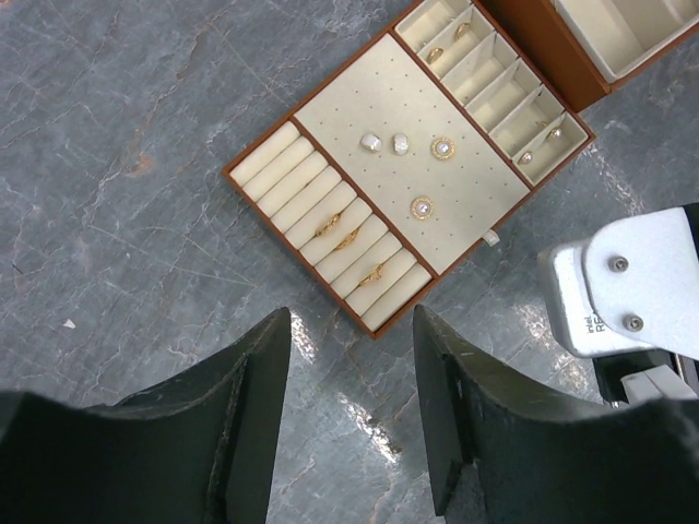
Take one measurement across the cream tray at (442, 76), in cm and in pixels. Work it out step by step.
Actual span: about 20.9 cm
Edge pixels: (298, 255), (520, 54)
Span in the image = sqrt((520 - 298)^2 + (255 - 54)^2) = 299 px
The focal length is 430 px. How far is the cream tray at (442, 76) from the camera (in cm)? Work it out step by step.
Distance = focal length * actual span / span in the image = 430 * 20.9 / 299 = 30.1 cm
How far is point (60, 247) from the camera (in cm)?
30.5
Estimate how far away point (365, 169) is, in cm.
29.2
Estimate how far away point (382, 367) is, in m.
0.316
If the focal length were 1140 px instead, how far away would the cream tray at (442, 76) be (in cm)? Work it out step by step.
Distance = focal length * actual span / span in the image = 1140 * 20.9 / 299 = 79.7 cm
